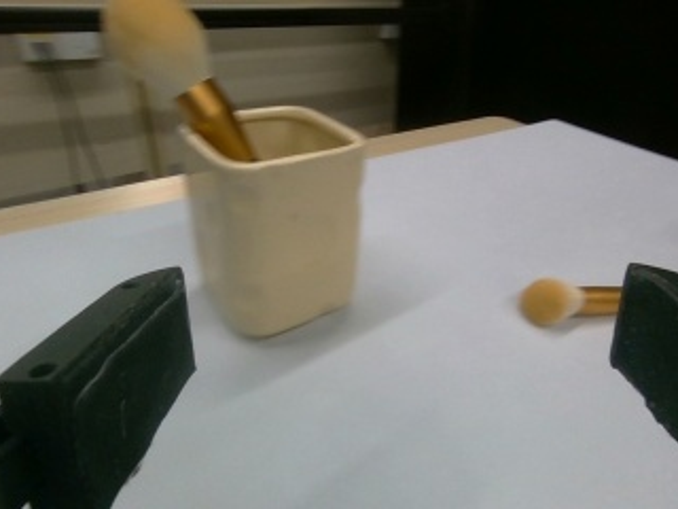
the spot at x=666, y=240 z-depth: 38cm
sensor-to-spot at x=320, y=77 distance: 171cm
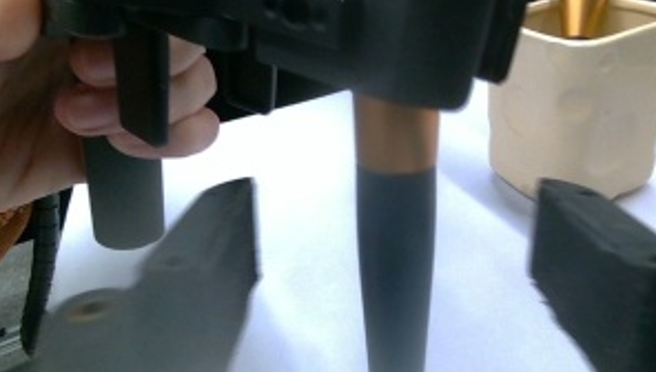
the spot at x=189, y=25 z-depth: 7cm
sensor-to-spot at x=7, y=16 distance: 8cm
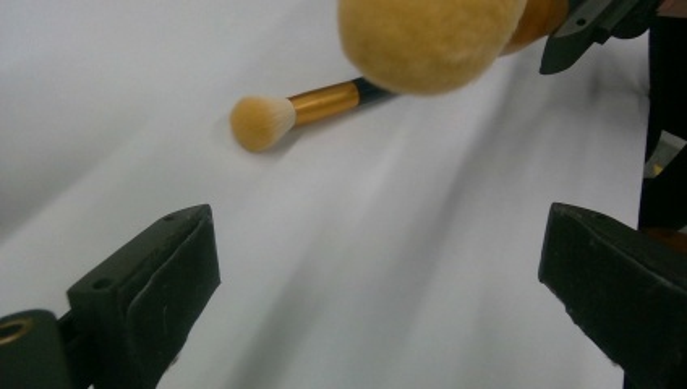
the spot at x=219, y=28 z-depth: 25cm
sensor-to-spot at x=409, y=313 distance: 17cm
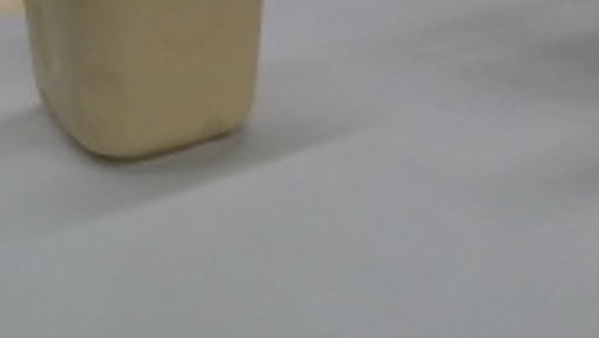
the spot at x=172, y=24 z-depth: 26cm
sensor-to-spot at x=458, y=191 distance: 29cm
